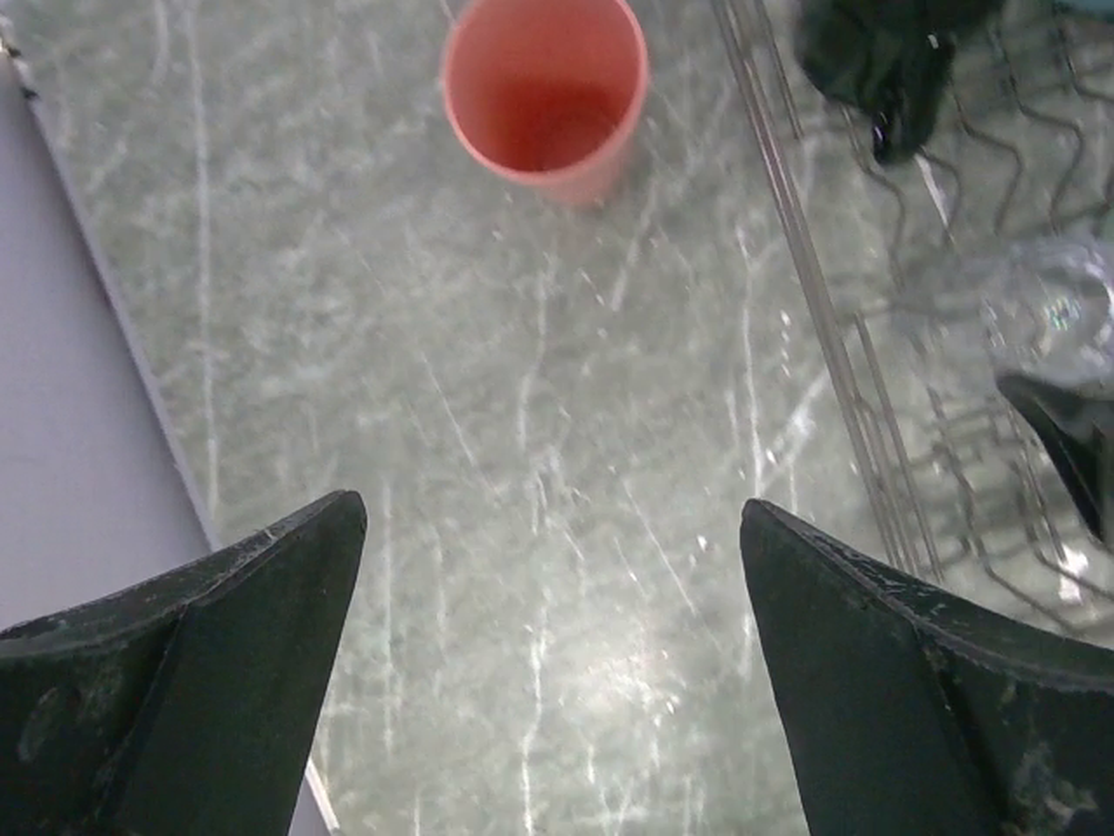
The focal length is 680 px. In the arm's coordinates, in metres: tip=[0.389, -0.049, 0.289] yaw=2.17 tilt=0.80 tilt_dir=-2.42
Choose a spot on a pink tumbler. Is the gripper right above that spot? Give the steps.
Pink tumbler: pixel (547, 77)
Spot straight below the gripper: (620, 417)
Gap right in the image ≈ -0.036 m
Gap up in the image ≈ 0.182 m
Image right, in the arm's axes = (cos(yaw), sin(yaw)) = (cos(2.17), sin(2.17)) = (-0.564, 0.826)
Image up, in the arm's axes = (-sin(yaw), cos(yaw)) = (-0.826, -0.564)
Move = gap right * image right + gap up * image up = -0.036 * (-0.564, 0.826) + 0.182 * (-0.826, -0.564) = (-0.130, -0.132) m
Goal = tip + move = (0.389, -0.049) + (-0.130, -0.132) = (0.259, -0.181) m
Length of the move = sqrt((-0.130)^2 + (-0.132)^2) = 0.185 m
Lined up (within 0.02 m)? 0.185 >= 0.02, so no
